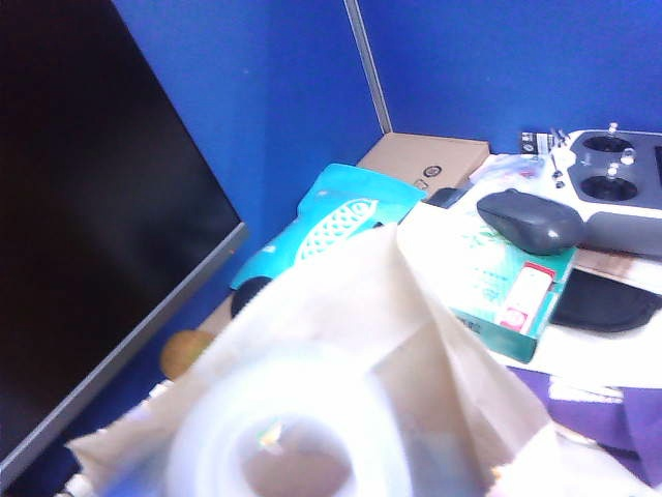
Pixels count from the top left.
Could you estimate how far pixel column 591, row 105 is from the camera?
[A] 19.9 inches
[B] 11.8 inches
A
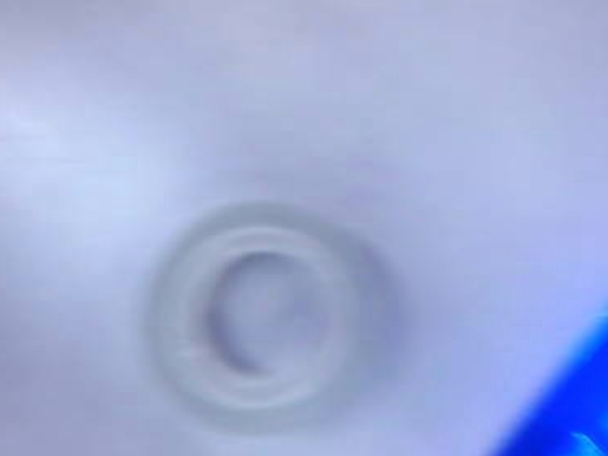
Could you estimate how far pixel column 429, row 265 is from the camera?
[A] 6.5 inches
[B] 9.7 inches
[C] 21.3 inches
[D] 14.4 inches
A
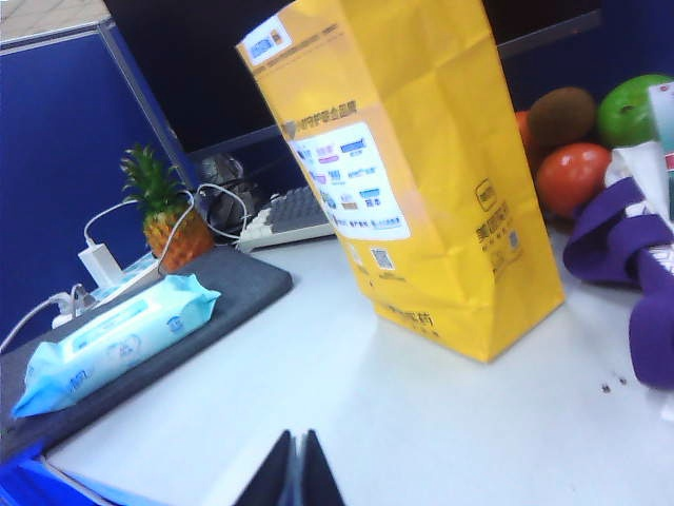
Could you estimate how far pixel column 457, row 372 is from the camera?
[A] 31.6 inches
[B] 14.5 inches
B
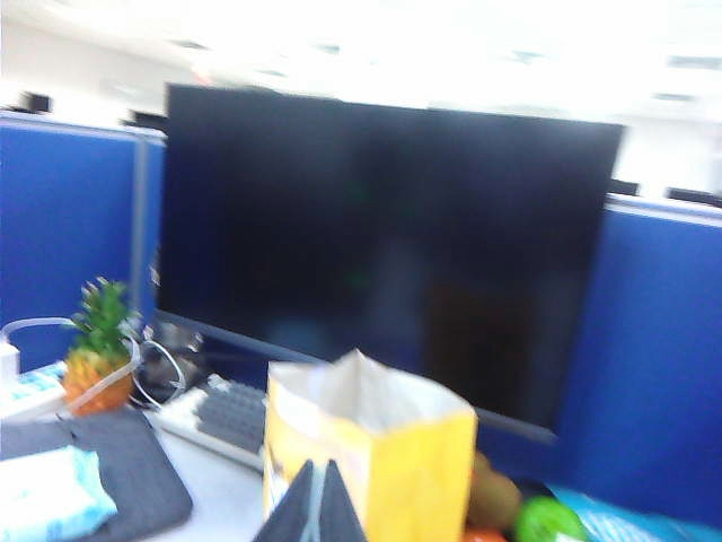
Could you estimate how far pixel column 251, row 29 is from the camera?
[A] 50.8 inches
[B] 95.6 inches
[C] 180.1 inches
C
